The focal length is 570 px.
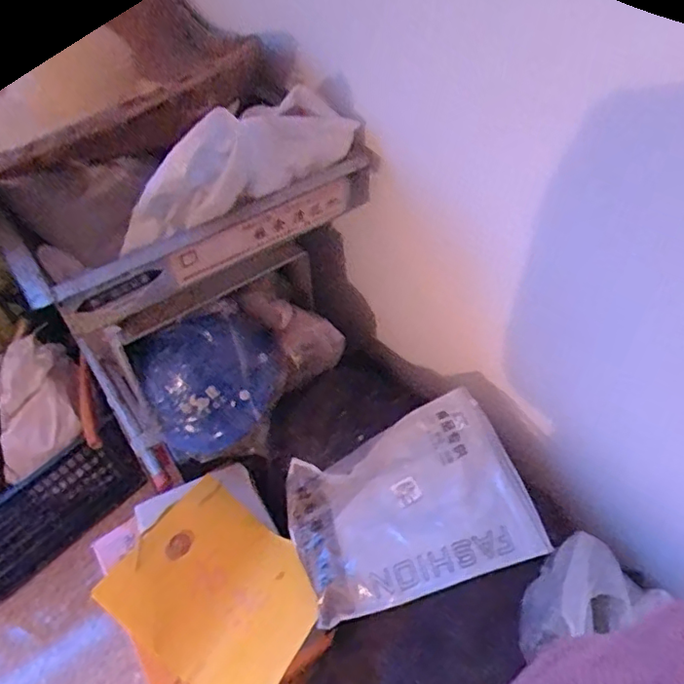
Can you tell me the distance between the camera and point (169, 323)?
2.557 ft

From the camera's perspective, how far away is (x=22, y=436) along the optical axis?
1.167 meters

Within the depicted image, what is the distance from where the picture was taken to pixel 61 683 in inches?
45.42

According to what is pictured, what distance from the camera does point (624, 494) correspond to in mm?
725

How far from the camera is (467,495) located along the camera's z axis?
67.1 cm

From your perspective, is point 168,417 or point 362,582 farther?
point 168,417

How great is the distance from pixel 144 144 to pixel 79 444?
2.257 feet

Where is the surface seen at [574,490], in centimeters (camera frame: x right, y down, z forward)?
(30.8, 19.7, 76.0)

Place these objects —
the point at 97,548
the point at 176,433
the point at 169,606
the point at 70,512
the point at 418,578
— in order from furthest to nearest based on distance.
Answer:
1. the point at 70,512
2. the point at 97,548
3. the point at 176,433
4. the point at 169,606
5. the point at 418,578

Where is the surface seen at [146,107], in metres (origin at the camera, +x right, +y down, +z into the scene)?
(-0.221, -0.265, 0.650)

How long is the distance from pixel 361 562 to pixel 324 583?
0.047 metres

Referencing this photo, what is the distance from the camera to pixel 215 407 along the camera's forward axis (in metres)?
0.819

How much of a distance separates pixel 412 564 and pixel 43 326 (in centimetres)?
93.8

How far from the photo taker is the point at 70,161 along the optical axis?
65.0cm

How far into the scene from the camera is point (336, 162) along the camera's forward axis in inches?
28.72

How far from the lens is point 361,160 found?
2.436 ft

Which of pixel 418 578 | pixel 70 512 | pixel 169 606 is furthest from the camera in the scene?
pixel 70 512

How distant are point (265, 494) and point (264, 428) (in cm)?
11.4

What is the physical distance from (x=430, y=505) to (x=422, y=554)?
0.061 meters

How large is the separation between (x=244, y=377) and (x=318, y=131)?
346 mm

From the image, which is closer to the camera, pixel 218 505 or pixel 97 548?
pixel 218 505

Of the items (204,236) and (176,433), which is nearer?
(204,236)

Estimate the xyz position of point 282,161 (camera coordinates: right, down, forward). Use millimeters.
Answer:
(-70, -210, 668)
